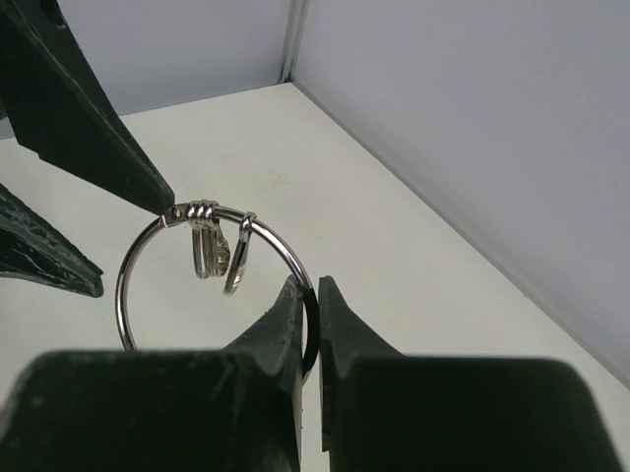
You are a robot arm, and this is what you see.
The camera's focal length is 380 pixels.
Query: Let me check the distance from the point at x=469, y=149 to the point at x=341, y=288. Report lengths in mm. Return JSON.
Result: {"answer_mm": 348}
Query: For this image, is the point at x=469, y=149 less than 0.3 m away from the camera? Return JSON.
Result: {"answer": false}
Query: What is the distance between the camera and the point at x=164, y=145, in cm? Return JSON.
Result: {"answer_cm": 68.6}
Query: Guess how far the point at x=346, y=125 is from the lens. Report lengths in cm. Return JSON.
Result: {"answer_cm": 87.5}
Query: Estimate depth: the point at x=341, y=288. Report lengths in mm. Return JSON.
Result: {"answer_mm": 586}
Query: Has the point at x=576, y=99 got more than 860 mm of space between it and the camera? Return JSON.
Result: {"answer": false}
